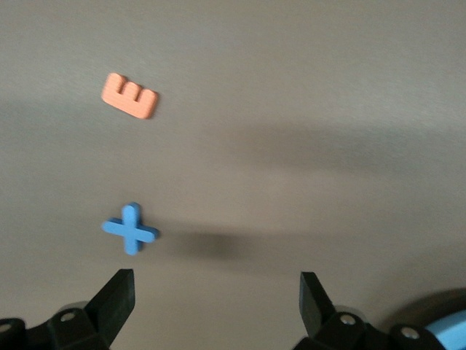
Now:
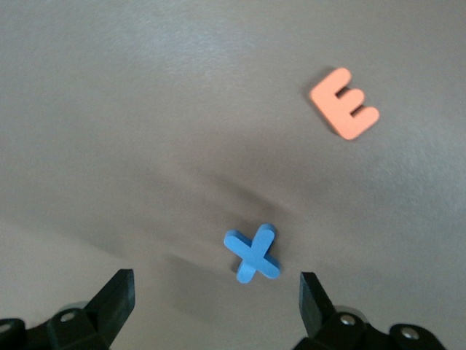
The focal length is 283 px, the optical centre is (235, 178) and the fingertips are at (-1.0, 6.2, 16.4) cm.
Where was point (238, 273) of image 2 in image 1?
[125, 248]
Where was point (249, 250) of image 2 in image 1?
[123, 227]
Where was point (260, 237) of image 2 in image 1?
[125, 214]
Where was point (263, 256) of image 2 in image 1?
[135, 227]
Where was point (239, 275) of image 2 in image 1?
[127, 249]
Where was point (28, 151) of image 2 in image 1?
out of view
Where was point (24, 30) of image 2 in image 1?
out of view
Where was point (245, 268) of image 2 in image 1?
[127, 242]
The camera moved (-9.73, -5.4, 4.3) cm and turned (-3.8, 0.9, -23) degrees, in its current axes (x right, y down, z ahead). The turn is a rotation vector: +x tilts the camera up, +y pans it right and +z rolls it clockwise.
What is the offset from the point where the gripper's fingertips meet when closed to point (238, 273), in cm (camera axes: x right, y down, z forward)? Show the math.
In image 1: (125, 248)
Lens distortion: small
Without the rotation = (125, 248) rotated by (3.8, -0.9, 23) degrees = (106, 180)
Disparity in x = 106 - 238 = -132 px
Pixels from centre = 106 - 235 = -129 px
Depth = (focal length * move right - pixels from centre * move ahead) / disparity = (283 * (-9.73) - (-129) * 4.3) / (-132) = (-2753.59 - (-554.7)) / (-132) = -2198.89 / (-132) = 16.7 cm
Right of the camera = (x - centre x) * depth / focal length = (238 - 235) * 16.7 / 283 = 0.2 cm
Down from the camera = (y - centre y) * depth / focal length = (273 - 178) * 16.7 / 283 = 5.6 cm
Offset = (right, down, depth) - fingertips = (0.2, 5.6, 16.7) - (-1.0, 6.2, 16.4) = (1.2, -0.6, 0.3) cm
Would closing now pinch that exact spot? yes
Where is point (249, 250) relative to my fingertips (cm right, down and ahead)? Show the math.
In image 1: (123, 227)
Lens distortion: small
Without the rotation = (123, 227) rotated by (3.8, -0.9, 23) degrees = (112, 160)
Disparity in x = 112 - 249 = -137 px
Pixels from centre = 112 - 235 = -123 px
Depth = (focal length * move right - pixels from centre * move ahead) / disparity = (283 * (-9.73) - (-123) * 4.3) / (-137) = (-2753.59 - (-528.9)) / (-137) = -2224.69 / (-137) = 16.2 cm
Right of the camera = (x - centre x) * depth / focal length = (249 - 235) * 16.2 / 283 = 0.8 cm
Down from the camera = (y - centre y) * depth / focal length = (250 - 178) * 16.2 / 283 = 4.1 cm
Offset = (right, down, depth) - fingertips = (0.8, 4.1, 16.2) - (-1.0, 6.2, 16.4) = (1.8, -2.1, -0.2) cm
Would closing now pinch that exact spot? no
